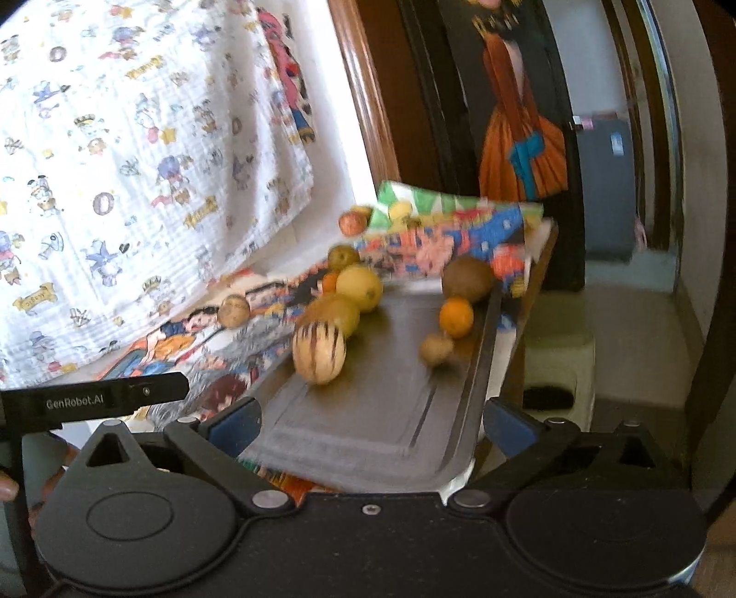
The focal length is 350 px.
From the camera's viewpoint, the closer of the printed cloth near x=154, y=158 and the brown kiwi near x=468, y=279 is the brown kiwi.
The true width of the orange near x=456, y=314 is 3.2 centimetres.
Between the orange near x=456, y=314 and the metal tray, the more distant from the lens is the orange.
